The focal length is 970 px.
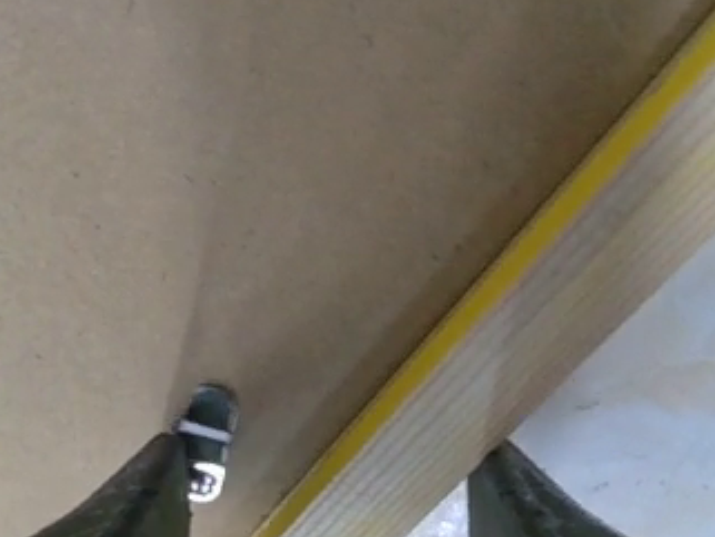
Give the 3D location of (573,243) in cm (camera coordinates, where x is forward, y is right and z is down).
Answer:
(12.4, 2.8, -0.3)

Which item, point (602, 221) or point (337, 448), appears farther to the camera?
point (337, 448)

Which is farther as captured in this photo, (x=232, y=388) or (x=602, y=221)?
(x=232, y=388)

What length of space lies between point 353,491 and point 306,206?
0.048 metres

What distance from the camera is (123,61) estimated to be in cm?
12.6

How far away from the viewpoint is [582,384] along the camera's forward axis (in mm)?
146

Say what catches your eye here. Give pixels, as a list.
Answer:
- small metal clip (206, 442)

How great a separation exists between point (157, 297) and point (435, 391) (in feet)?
0.145

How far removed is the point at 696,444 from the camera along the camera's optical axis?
5.90 inches

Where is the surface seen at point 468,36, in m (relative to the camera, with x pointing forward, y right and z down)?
(0.119, 0.014, -0.028)

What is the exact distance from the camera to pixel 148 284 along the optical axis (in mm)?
145

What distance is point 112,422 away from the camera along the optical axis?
0.160 metres

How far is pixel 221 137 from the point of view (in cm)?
13.1

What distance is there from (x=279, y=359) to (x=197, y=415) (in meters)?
0.018

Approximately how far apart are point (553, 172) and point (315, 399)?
53 millimetres

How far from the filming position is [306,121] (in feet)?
0.420

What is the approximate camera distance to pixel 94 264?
0.144 m
